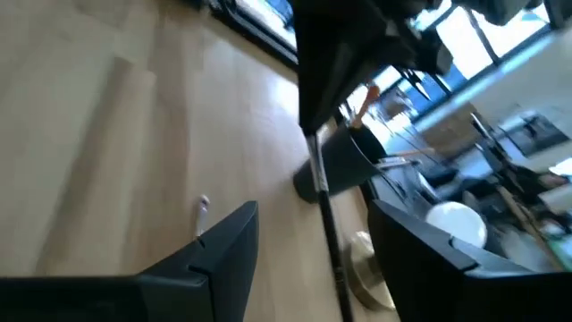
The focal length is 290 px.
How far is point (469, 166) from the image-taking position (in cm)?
350.4

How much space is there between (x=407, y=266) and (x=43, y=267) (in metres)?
0.20

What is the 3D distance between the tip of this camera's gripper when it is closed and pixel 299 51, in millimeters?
112

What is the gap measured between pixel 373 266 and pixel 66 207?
31.8 cm

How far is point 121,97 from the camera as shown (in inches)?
10.67

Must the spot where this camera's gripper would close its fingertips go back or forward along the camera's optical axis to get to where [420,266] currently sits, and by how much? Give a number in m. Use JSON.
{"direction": "back", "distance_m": 0.038}

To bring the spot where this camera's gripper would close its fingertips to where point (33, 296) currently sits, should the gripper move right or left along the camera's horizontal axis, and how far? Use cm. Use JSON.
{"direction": "left", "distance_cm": 4.1}

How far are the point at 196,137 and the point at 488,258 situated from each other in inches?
11.45

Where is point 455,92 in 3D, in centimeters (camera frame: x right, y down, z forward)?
(271.4, -113.6, 478.1)

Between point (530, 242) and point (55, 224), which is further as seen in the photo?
point (530, 242)

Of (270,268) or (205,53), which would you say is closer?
(270,268)

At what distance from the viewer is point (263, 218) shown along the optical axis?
0.31 meters

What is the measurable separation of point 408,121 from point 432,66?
5419 mm

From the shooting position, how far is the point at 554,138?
2610 millimetres

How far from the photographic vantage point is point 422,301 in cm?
7.1

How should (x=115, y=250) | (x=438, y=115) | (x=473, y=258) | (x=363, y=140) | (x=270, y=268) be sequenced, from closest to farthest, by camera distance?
(x=473, y=258) → (x=115, y=250) → (x=270, y=268) → (x=363, y=140) → (x=438, y=115)

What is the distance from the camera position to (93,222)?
19.7 centimetres

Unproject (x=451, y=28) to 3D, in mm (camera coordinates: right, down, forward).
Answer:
(2275, -1891, 4088)

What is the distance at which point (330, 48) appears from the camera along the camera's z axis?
0.16 m

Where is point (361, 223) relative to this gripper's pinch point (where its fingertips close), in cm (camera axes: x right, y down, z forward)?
(9.8, 7.8, 34.2)

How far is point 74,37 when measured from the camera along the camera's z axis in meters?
0.27

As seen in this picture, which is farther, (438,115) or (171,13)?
(438,115)

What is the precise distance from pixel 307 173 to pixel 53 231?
0.26 metres

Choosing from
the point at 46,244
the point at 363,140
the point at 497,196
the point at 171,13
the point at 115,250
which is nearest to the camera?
the point at 46,244

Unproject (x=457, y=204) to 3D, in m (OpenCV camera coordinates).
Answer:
(0.179, 0.047, 0.312)

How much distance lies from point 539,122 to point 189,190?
346.1 cm

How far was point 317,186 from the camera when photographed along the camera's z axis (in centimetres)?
16.1
